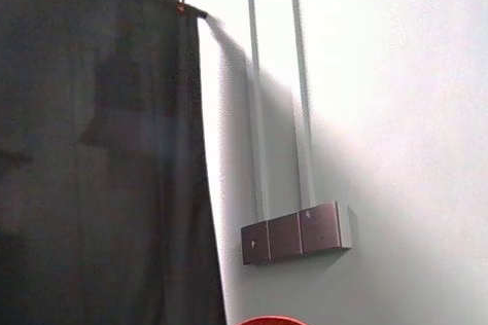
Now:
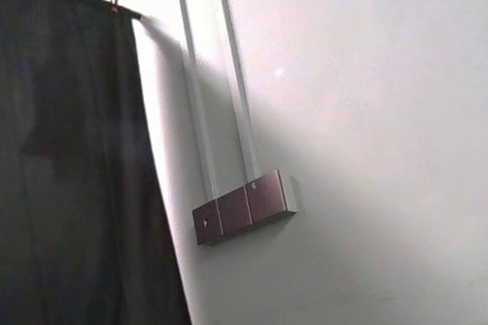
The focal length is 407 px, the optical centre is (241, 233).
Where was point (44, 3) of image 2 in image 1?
[112, 2]
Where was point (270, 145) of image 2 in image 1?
[329, 171]
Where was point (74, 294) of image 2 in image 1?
[116, 303]
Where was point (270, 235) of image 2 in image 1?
[319, 266]
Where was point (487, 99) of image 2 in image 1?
out of view
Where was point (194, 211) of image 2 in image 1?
[242, 229]
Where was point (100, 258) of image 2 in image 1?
[144, 268]
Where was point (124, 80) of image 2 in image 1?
[184, 84]
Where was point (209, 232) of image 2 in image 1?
[256, 254]
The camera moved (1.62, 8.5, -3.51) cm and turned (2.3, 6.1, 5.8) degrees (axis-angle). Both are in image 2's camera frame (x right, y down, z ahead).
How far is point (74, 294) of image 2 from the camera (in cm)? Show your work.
In image 1: (116, 303)
Lens distortion: small
With the camera's turn undone = (116, 303) rotated by (-2.3, -6.1, -5.8) degrees = (75, 338)
Disparity in y = 338 − 294 = 44 px
Pixels from centre = 338 − 233 = 105 px
Depth = (focal length × move down − pixels from centre × move ahead) / disparity = (407 × 8.5 − 105 × (-3.51)) / 44 = (3459.5 − (-368.55)) / 44 = 3828.05 / 44 = 87.0 cm
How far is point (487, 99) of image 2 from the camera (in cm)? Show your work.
In image 1: out of view, so can't triangulate
Depth by eye ≈ 59.6 cm
